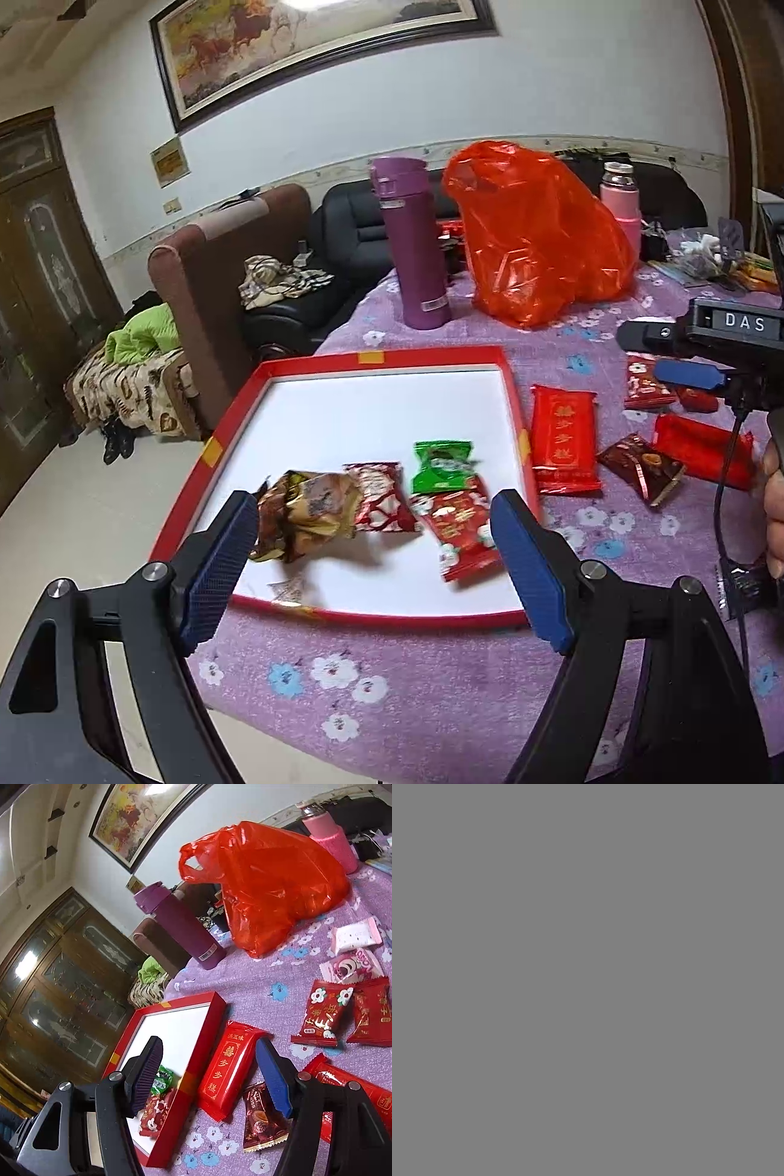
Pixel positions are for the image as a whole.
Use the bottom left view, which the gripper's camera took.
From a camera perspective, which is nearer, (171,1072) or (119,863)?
(171,1072)

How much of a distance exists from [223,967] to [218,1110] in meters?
0.261

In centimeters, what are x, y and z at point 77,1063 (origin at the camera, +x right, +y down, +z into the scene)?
(-193.9, 129.3, 232.6)

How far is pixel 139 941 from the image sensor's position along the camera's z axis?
1.369 metres

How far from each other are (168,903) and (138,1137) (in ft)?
1.320

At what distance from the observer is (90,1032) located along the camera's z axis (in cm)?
259.2

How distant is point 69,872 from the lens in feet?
7.975

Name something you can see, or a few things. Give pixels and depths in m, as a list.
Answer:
- long red packet (228, 1073): 0.172 m
- dark brown snack (263, 1118): 0.110 m

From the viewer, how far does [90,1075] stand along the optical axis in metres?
2.397

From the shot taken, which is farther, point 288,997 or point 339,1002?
point 288,997

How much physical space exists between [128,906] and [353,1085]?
311.5cm

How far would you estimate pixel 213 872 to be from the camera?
0.895ft

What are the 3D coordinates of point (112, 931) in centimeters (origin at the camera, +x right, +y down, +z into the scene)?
(-154.3, -91.1, 311.0)

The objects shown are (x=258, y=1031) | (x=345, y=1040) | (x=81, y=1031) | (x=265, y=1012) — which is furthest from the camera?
(x=81, y=1031)

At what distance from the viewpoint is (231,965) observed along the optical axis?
0.345 meters

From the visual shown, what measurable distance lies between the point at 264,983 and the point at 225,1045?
9.9 cm

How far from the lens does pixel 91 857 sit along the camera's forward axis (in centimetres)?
201.1

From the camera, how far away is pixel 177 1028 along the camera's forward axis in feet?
1.049
